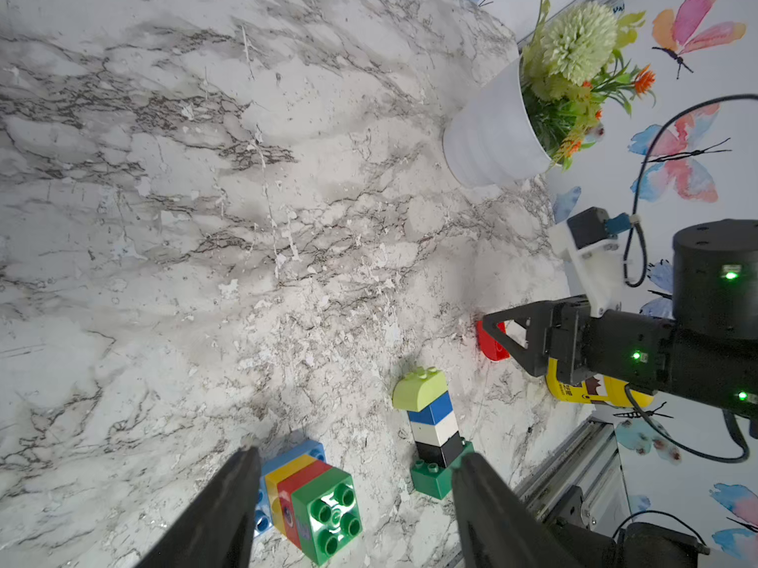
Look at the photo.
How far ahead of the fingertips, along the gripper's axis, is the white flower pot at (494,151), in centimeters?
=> 34.8 centimeters in the pointing direction.
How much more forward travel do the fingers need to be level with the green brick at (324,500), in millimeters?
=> Close to 51 millimeters.
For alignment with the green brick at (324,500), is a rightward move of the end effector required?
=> Nope.
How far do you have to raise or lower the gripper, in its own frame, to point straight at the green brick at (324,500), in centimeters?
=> The gripper should go 10.0 centimeters down.
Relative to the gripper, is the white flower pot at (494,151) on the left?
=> Nope.
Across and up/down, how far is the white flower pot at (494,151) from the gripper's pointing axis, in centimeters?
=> You'd move 16.4 centimeters right and 3.1 centimeters up.
